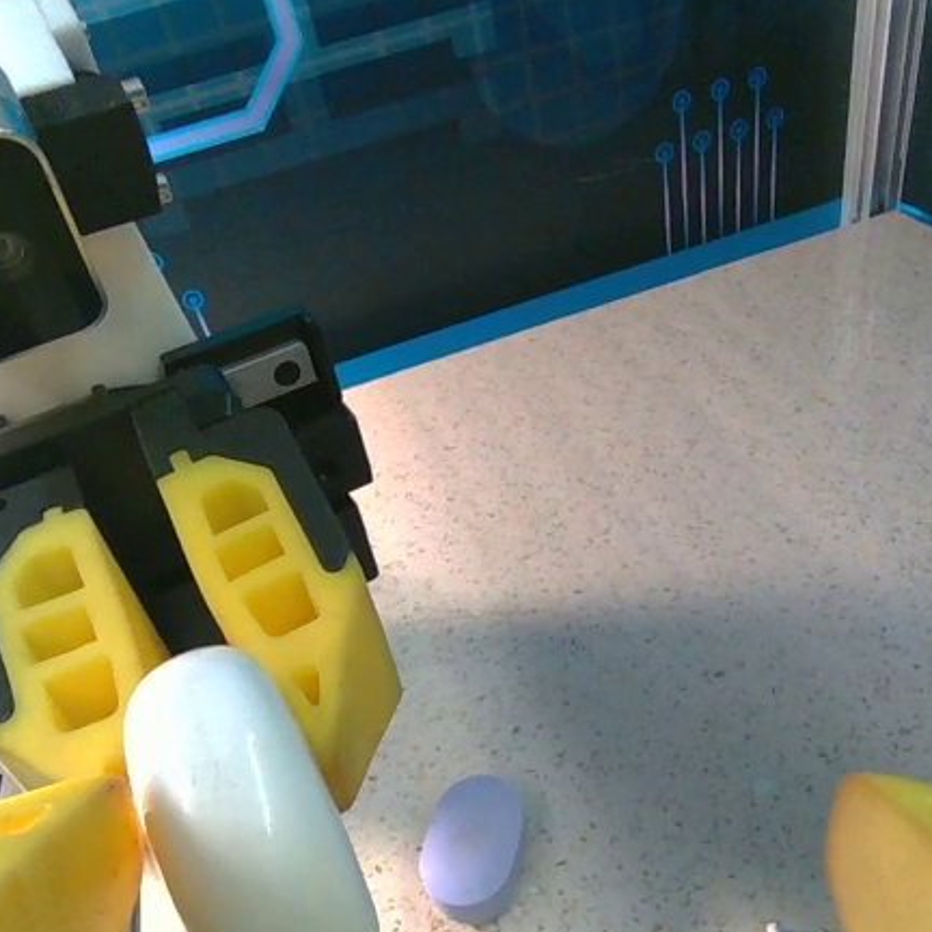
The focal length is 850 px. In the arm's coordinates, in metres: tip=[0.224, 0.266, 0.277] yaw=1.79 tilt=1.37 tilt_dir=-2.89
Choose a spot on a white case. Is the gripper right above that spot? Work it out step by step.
White case: pixel (251, 866)
Going straight down, the gripper lands: below the image
Error right in the image ≈ -0.026 m
Error up in the image ≈ -0.002 m
Image right, in the arm's axes = (cos(yaw), sin(yaw)) = (cos(1.79), sin(1.79)) = (-0.217, 0.976)
Image up, in the arm's axes = (-sin(yaw), cos(yaw)) = (-0.976, -0.217)
Move = error right · image right + error up · image up = -0.026 · (-0.217, 0.976) + (-0.002) · (-0.976, -0.217) = (0.008, -0.025) m
Goal = tip + move = (0.224, 0.266) + (0.008, -0.025) = (0.232, 0.241) m
Length of the move = √(0.008² + (-0.025)²) = 0.026 m
Lined up (within 0.02 m)? 0.026 ≥ 0.02, so no
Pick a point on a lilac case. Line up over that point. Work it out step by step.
Lilac case: pixel (473, 842)
Going straight down, the gripper lands: below the image
Error right in the image ≈ -0.043 m
Error up in the image ≈ 0.139 m
Image right, in the arm's axes = (cos(yaw), sin(yaw)) = (cos(1.79), sin(1.79)) = (-0.217, 0.976)
Image up, in the arm's axes = (-sin(yaw), cos(yaw)) = (-0.976, -0.217)
Move = error right · image right + error up · image up = -0.043 · (-0.217, 0.976) + 0.139 · (-0.976, -0.217) = (-0.126, -0.072) m
Goal = tip + move = (0.224, 0.266) + (-0.126, -0.072) = (0.098, 0.194) m
Length of the move = √((-0.126)² + (-0.072)²) = 0.145 m
Lined up before moving (within 0.02 m)? 0.145 ≥ 0.02, so no
